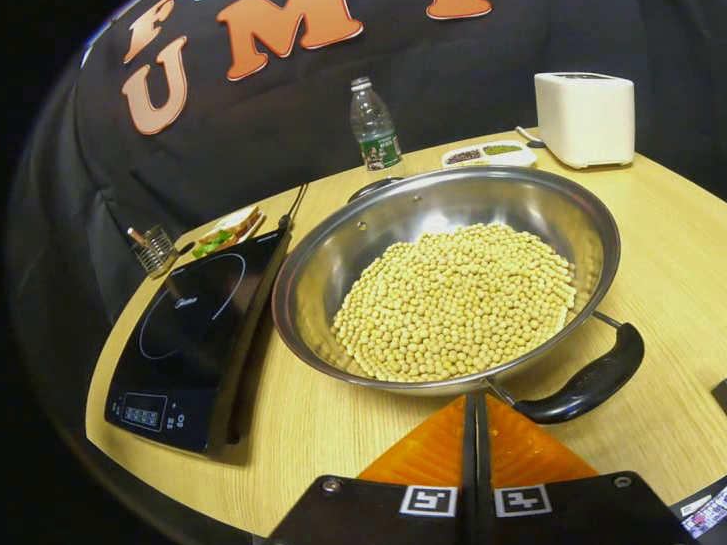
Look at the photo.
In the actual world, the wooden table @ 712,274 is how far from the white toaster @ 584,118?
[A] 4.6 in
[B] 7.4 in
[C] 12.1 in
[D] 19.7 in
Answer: [C]
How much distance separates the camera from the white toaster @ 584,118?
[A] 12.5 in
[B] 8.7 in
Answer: [A]
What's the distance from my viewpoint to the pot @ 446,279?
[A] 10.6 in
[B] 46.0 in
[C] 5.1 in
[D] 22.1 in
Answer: [A]
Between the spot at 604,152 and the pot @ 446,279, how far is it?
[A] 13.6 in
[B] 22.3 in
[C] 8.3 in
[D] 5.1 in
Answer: [A]
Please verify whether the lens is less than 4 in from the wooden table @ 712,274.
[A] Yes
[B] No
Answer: [B]
